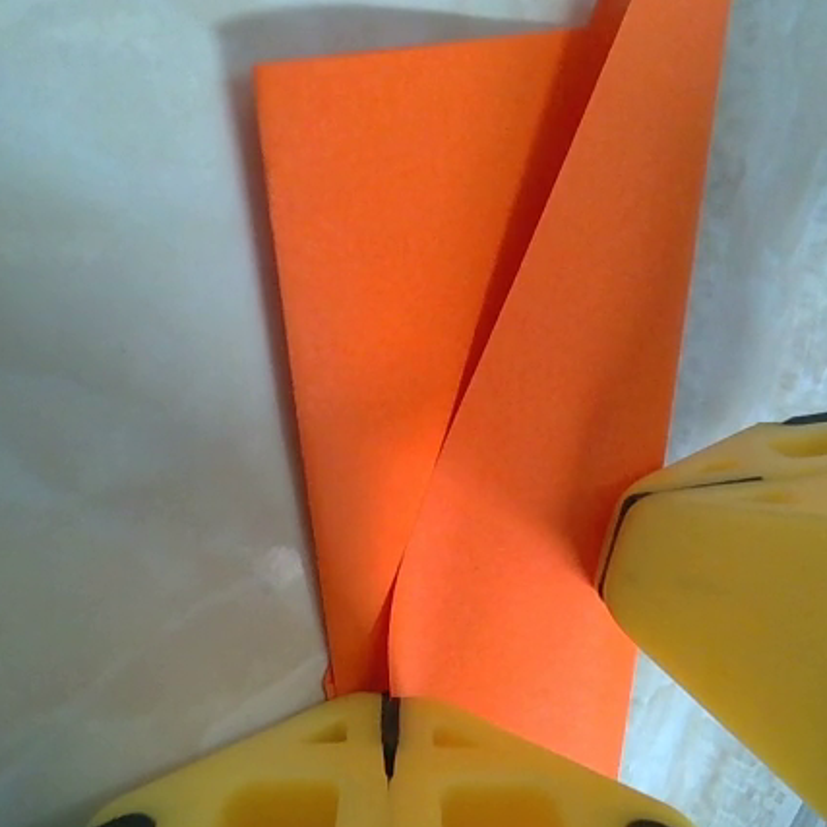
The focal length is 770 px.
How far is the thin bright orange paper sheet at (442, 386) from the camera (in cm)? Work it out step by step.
Actual size ≈ 7.3 cm
Endpoints: (399, 693), (492, 41)
Apparent size = √((492 − 399)² + (693 − 41)²) = 659 px
Distance from the camera = focal length × actual size ÷ apparent size = 770 × 7.3 ÷ 659 = 8.5 cm
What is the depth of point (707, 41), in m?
0.096
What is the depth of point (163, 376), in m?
0.062
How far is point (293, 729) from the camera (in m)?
0.081
